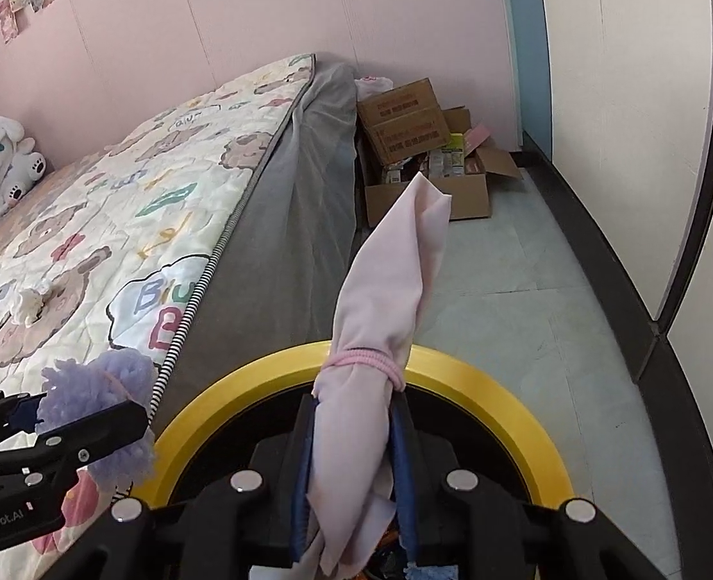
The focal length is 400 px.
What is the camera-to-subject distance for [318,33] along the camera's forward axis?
1.29 metres

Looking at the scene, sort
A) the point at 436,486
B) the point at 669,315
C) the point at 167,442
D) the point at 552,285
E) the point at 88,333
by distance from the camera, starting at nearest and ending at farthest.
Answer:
the point at 436,486 < the point at 167,442 < the point at 88,333 < the point at 669,315 < the point at 552,285

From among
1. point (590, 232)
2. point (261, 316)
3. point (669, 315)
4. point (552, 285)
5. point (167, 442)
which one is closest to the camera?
point (167, 442)

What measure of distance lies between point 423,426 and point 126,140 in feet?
5.38

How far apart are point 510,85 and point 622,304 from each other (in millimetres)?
1043

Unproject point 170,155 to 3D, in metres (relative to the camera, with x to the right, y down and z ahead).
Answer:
(-0.426, -0.313, 0.801)

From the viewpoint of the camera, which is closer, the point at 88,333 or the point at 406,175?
the point at 88,333

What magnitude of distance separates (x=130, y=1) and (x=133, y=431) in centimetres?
189.8

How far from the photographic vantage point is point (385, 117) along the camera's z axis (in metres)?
1.26

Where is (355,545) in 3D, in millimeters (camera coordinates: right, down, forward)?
(0, 66, 86)

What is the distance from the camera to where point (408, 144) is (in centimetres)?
133.2

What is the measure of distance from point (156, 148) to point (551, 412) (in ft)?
3.91

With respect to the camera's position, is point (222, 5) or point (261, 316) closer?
point (261, 316)

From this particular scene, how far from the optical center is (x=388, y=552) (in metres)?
0.34

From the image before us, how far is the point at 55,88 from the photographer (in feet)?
4.62

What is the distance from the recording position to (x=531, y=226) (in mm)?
1238

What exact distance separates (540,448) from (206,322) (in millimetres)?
292

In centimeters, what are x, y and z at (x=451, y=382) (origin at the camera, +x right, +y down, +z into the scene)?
(6.0, 5.8, 24.2)

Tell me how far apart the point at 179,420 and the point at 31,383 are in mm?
187

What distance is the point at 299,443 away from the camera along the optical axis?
0.303 ft

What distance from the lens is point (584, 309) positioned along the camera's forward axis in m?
0.93

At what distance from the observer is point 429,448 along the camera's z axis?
0.291ft

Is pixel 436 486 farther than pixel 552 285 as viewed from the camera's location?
No
